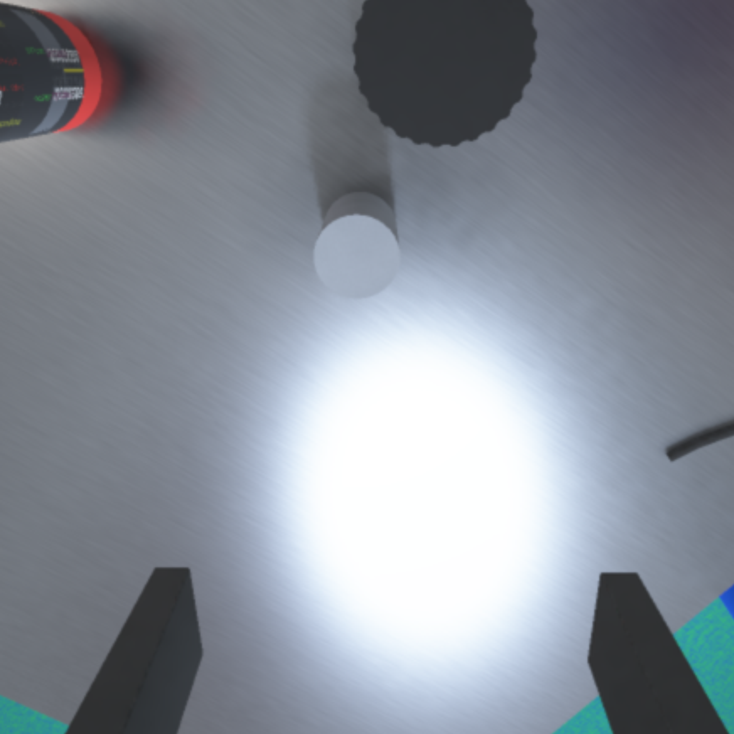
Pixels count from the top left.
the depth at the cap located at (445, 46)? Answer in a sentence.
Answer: The cap located at (445, 46) lies at roughly 20.1 cm from the camera.
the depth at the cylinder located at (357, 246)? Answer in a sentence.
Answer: The cylinder located at (357, 246) lies at roughly 21.3 cm from the camera.
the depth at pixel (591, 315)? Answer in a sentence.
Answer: Pixel (591, 315) lies at roughly 27.0 cm from the camera.
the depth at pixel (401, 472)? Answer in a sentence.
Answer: Pixel (401, 472) lies at roughly 30.7 cm from the camera.
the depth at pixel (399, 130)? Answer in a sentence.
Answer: Pixel (399, 130) lies at roughly 21.2 cm from the camera.
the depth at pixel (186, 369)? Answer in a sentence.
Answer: Pixel (186, 369) lies at roughly 28.5 cm from the camera.
